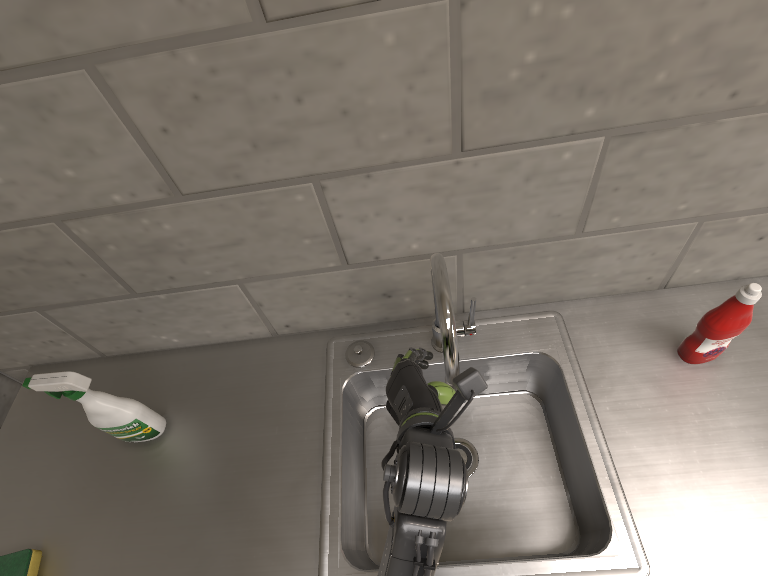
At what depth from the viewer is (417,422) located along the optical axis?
1.561ft

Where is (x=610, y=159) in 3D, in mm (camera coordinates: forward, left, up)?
(688, -358, 203)

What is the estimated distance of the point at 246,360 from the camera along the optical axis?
3.380 ft

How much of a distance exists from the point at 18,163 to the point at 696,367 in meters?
1.226

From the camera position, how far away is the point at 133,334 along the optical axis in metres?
1.026

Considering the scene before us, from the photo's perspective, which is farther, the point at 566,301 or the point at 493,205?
the point at 566,301

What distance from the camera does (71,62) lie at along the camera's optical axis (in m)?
0.534

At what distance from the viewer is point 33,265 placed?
2.693 ft

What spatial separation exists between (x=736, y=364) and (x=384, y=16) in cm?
90.1

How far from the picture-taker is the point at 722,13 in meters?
0.523

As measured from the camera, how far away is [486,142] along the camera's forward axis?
65.1 centimetres

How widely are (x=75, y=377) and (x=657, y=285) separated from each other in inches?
46.21

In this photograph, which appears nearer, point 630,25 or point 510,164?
point 630,25

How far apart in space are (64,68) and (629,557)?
3.504 ft

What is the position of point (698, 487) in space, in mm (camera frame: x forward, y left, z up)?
(741, -535, -340)

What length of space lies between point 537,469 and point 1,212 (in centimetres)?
111.9

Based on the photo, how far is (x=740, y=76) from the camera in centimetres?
58.8

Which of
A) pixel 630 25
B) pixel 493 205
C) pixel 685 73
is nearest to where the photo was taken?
pixel 630 25

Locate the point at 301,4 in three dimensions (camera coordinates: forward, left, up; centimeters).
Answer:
(49.4, 9.3, 32.1)

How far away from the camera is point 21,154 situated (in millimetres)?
631

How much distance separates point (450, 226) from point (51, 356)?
1.039m

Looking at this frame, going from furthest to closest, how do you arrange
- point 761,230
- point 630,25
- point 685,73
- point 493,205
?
1. point 761,230
2. point 493,205
3. point 685,73
4. point 630,25

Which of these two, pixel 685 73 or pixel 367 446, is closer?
pixel 685 73
